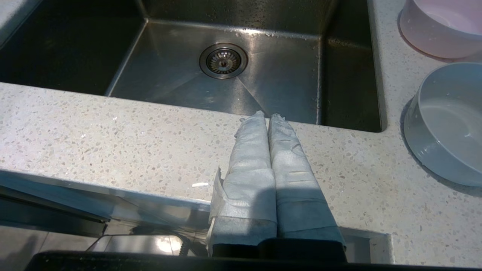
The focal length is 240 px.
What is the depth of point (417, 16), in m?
0.278
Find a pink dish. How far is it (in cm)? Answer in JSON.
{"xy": [440, 28], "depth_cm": 26.1}
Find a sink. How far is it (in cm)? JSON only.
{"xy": [271, 86], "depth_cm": 53.2}
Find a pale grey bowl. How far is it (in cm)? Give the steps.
Position in the image: (448, 120)
Opposite edges: (441, 67), (441, 177)
Span in the image = 177 − 67 = 110 px
Real span ≈ 10.2 cm
Depth = focal length × real span / span in the image = 240 × 10.2 / 110 = 22.3 cm
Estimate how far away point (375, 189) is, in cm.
21.6
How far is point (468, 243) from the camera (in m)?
0.190
